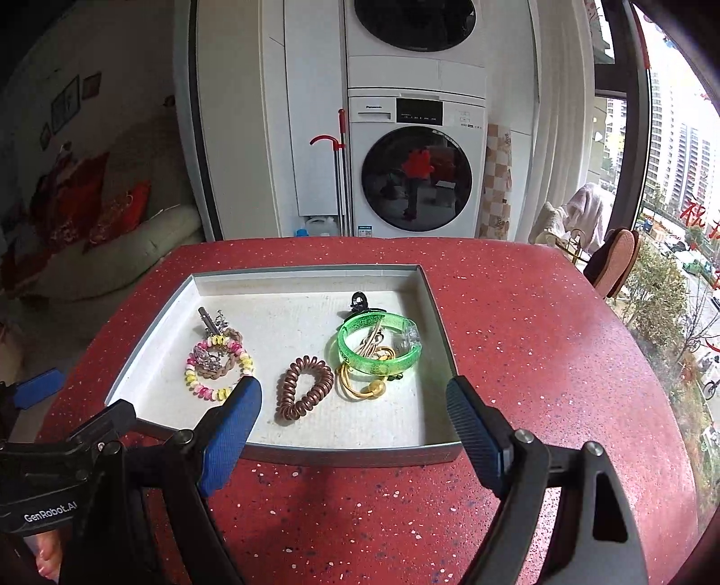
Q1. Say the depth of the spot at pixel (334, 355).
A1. It's roughly 25 centimetres from the lens.

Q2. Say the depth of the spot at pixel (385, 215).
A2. It's roughly 122 centimetres from the lens.

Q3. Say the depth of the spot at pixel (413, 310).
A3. It's roughly 30 centimetres from the lens.

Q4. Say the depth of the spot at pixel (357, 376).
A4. It's roughly 23 centimetres from the lens.

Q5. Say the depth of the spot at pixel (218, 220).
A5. It's roughly 100 centimetres from the lens.

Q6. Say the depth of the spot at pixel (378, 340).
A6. It's roughly 26 centimetres from the lens.

